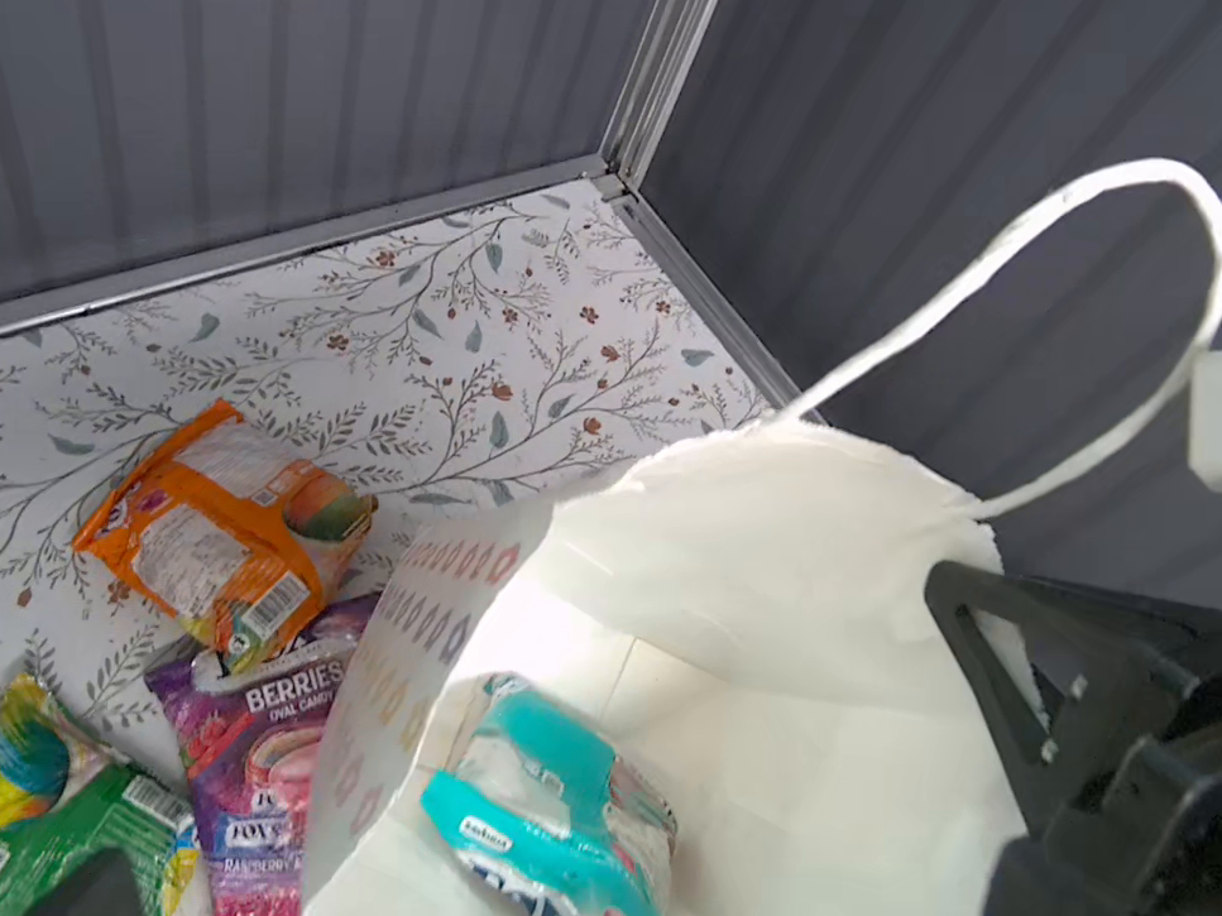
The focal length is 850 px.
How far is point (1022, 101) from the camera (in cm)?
57.4
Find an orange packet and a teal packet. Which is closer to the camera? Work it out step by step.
Orange packet: pixel (226, 530), depth ≈ 48.8 cm
Teal packet: pixel (561, 833), depth ≈ 34.9 cm
Compare the depths: 34.9 < 48.8
Answer: teal packet
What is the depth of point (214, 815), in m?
0.423
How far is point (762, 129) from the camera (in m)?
0.756
